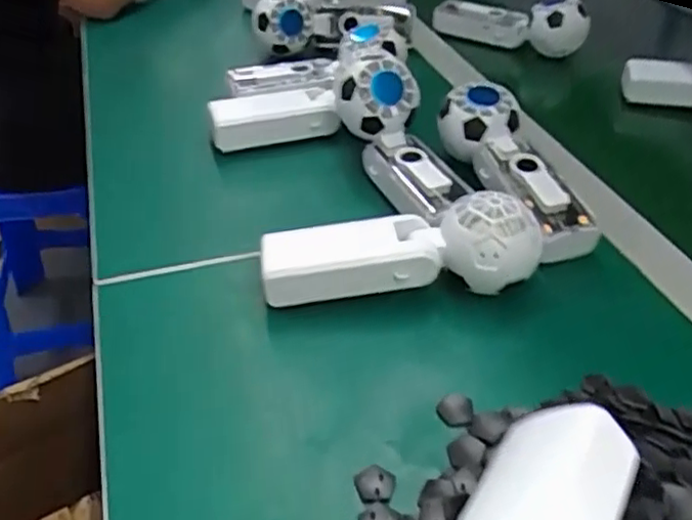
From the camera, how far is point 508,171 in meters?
0.50

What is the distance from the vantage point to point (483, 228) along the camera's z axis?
1.327ft

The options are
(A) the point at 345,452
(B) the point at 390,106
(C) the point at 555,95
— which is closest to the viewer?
(A) the point at 345,452

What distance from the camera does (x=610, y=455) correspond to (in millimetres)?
230

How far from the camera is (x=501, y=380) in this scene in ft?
1.30

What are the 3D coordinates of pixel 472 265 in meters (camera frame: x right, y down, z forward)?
(0.075, 0.003, 0.395)

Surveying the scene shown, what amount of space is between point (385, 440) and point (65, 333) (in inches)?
41.60

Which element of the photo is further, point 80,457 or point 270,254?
point 80,457

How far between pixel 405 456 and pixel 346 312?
10.7 cm

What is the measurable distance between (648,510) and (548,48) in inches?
22.14

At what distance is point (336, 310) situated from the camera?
0.41m

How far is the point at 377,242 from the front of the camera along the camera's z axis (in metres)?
0.41

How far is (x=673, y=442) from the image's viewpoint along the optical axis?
0.32 m

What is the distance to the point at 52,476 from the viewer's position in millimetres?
894

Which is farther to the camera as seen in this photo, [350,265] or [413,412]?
[350,265]

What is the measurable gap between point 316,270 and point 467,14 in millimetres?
541

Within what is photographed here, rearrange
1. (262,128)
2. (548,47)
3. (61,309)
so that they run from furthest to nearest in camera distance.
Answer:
(61,309), (548,47), (262,128)

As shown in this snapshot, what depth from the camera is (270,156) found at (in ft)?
1.84

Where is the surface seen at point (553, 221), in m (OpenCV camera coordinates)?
(0.139, -0.026, 0.446)

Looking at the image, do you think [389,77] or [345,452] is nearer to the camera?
[345,452]

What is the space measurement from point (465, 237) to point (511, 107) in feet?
0.53

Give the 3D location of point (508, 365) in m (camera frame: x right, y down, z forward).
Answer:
(0.099, 0.065, 0.405)

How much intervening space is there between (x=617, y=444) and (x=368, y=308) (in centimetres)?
19.7
